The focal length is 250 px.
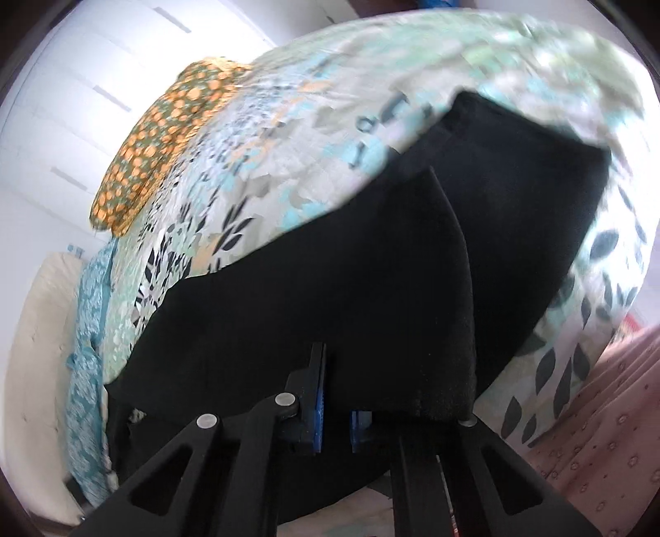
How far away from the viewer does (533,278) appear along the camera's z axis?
8.9 cm

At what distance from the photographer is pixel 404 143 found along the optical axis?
0.572 ft

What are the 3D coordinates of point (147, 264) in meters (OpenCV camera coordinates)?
(-0.437, -0.040, 0.479)

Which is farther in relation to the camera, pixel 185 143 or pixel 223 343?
pixel 185 143

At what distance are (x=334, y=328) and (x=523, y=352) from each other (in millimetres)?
99

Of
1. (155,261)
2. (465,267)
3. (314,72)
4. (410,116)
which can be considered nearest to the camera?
(465,267)

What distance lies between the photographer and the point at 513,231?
0.327ft

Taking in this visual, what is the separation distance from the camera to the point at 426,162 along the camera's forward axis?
14.6 cm

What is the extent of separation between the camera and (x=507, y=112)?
117 millimetres

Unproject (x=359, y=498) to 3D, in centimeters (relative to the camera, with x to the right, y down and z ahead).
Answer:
(1.3, 10.9, 9.3)

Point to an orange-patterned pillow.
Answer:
[165, 136]

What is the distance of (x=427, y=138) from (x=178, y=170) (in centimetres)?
79.7

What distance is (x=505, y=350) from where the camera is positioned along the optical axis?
0.294 ft

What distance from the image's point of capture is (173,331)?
0.230m

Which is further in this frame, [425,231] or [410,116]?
[410,116]

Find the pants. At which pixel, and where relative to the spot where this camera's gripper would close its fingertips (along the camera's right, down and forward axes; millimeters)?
[330, 289], offset (-3, -32, 22)

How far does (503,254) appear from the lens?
0.100 metres

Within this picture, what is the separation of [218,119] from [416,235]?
813mm

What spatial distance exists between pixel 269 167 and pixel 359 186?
15.8 centimetres
